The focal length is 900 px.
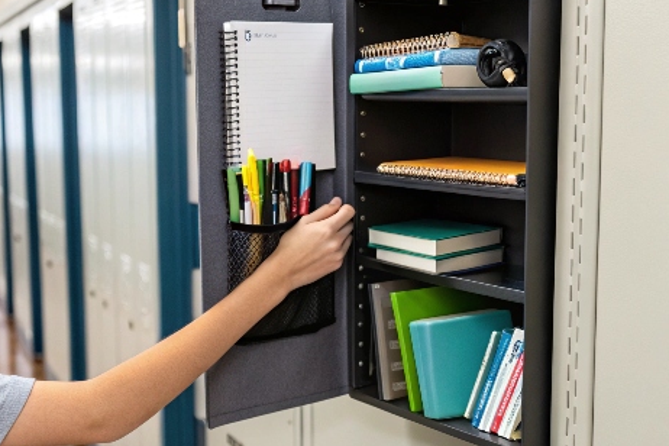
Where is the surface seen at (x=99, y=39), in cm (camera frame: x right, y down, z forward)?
(-101, -79, 394)

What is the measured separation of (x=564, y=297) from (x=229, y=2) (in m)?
0.75

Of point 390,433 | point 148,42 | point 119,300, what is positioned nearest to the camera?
point 390,433

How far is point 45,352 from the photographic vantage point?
6128mm

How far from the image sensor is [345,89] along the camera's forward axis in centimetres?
169

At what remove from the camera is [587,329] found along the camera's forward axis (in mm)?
1387

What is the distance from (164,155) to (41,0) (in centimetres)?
254

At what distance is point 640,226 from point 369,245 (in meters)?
0.56

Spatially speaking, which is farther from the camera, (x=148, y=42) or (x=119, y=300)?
(x=119, y=300)

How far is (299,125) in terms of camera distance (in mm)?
1638

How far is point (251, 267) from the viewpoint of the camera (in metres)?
1.61

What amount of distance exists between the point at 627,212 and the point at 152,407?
82 cm

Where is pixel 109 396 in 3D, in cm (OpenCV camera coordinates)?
(-36, 27, 145)

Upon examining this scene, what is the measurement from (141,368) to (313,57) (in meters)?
0.63

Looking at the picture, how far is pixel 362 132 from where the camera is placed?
5.58 ft

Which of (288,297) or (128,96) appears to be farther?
(128,96)

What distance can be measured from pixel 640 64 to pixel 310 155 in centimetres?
62

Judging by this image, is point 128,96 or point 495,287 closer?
point 495,287

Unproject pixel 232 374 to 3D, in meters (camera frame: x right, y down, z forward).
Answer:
(-0.18, 0.27, 1.64)

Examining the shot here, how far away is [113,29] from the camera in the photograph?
3681 millimetres

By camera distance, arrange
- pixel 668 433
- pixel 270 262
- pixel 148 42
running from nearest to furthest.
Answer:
pixel 668 433, pixel 270 262, pixel 148 42

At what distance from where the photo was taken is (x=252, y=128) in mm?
1584

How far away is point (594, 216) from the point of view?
1.36m
